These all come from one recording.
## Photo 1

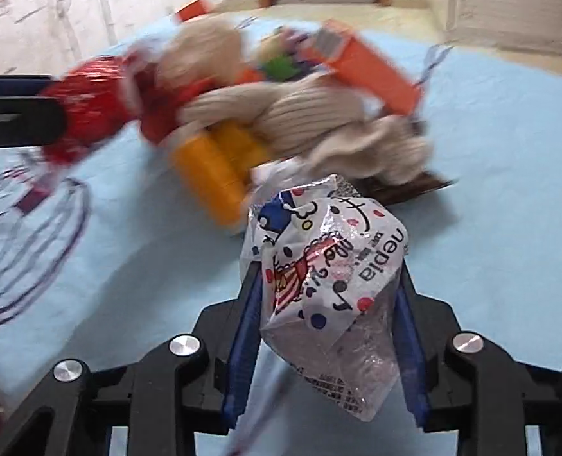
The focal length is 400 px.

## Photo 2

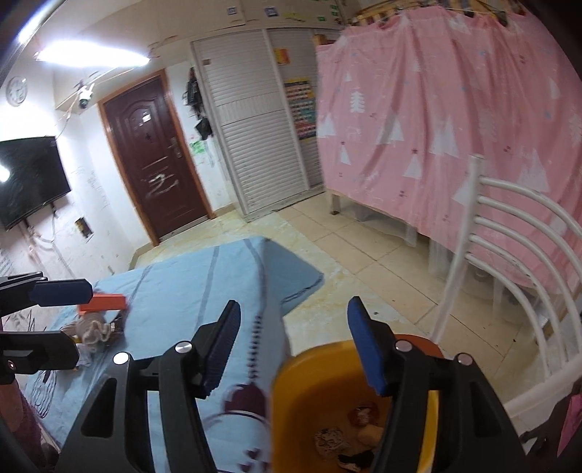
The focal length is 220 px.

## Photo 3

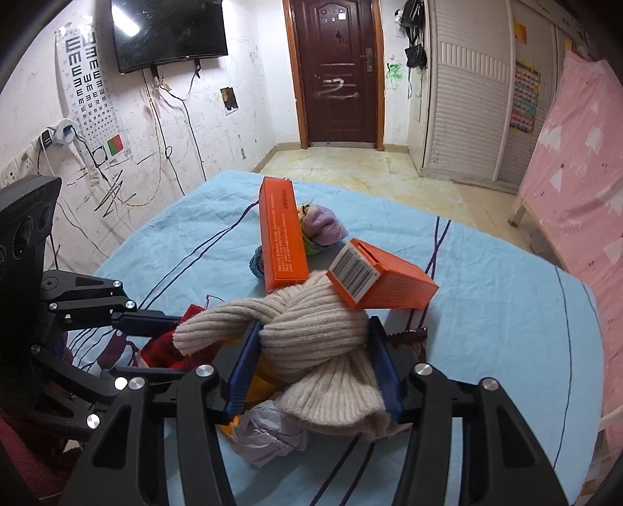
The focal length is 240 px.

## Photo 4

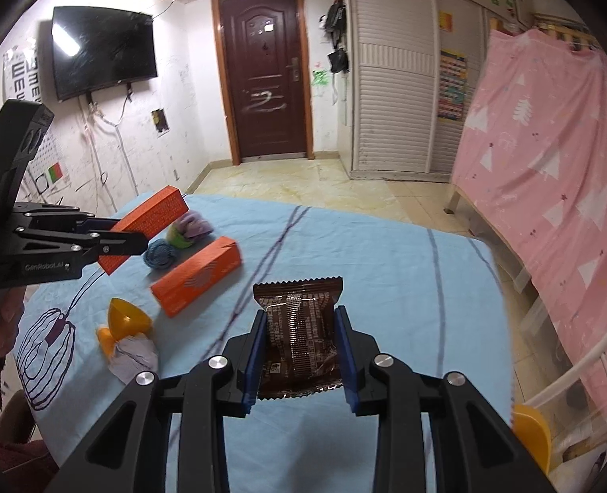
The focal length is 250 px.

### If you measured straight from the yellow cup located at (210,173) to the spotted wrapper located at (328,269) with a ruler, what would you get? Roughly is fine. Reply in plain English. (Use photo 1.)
Somewhere around 4 inches.

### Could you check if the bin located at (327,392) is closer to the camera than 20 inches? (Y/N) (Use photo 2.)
Y

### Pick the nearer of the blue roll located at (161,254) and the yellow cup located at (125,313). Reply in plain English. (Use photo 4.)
Going with the yellow cup.

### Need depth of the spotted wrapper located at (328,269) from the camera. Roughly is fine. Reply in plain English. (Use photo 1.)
Depth: 4 inches.

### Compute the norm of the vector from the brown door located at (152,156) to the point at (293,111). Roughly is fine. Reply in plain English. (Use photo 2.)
Estimated: 66 inches.

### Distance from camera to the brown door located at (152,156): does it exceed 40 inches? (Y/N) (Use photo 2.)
Y

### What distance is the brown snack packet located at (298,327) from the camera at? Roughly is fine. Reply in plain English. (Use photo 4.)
Looks like 4 inches.

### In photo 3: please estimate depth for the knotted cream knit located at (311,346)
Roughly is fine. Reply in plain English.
It's roughly 4 inches from the lens.

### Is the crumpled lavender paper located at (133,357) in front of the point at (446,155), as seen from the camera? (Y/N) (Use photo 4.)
Y

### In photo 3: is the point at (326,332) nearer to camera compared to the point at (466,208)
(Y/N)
Y

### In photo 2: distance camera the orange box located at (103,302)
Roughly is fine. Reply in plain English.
Looks like 10 inches.

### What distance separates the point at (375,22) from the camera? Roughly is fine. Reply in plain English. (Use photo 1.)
Around 83 inches.

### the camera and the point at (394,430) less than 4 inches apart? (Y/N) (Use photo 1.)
N

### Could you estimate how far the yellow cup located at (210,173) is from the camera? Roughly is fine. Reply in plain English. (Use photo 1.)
I'd estimate 7 inches.

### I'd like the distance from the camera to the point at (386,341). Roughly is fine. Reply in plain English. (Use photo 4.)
Somewhere near 7 inches.

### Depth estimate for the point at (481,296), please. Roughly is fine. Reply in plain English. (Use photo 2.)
Depth: 34 inches.

